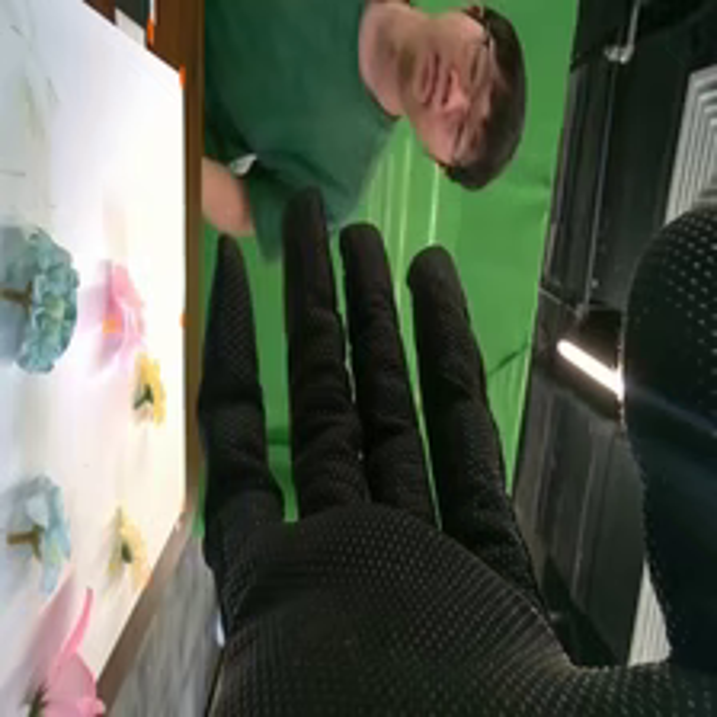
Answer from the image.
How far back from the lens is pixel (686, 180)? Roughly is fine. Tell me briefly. Pixel (686, 180) sits about 1.6 metres away.
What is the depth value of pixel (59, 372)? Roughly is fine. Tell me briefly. It's about 0.2 metres away.
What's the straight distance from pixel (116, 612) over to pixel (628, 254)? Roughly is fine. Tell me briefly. It comes to 2.4 metres.
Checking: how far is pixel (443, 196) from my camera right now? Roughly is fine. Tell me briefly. Pixel (443, 196) sits about 1.3 metres away.
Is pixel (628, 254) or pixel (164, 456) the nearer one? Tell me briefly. Should be pixel (164, 456).
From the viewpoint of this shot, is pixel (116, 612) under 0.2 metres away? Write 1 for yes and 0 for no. 0
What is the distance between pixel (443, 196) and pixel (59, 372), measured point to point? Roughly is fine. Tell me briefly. My estimate is 1.3 metres.
